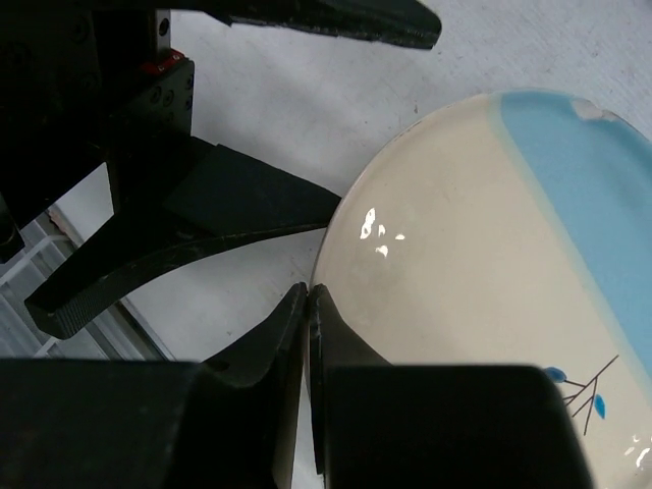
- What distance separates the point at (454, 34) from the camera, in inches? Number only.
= 8.8
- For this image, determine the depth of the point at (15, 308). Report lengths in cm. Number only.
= 25.0
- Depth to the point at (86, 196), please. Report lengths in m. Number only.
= 0.245
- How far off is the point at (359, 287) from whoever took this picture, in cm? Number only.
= 16.3
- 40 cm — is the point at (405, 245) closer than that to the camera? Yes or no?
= yes
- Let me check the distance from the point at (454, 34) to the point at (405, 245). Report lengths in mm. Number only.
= 137
